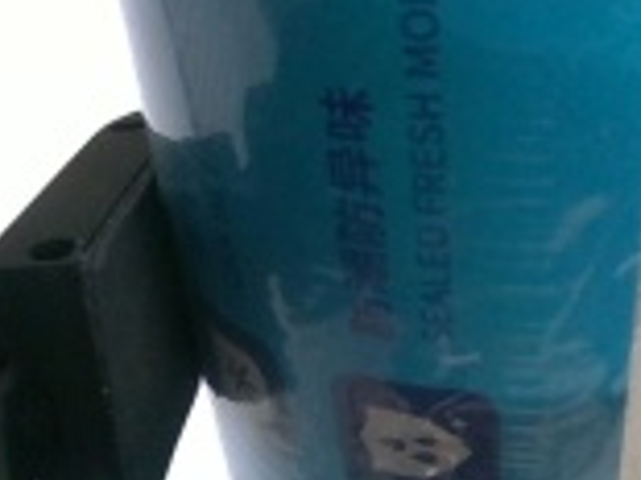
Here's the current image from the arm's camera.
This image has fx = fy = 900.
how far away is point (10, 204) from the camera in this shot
38.8 cm
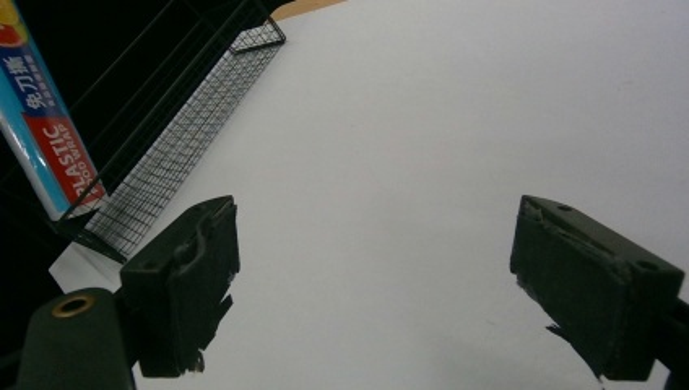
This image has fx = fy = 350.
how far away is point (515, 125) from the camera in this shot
23.2 cm
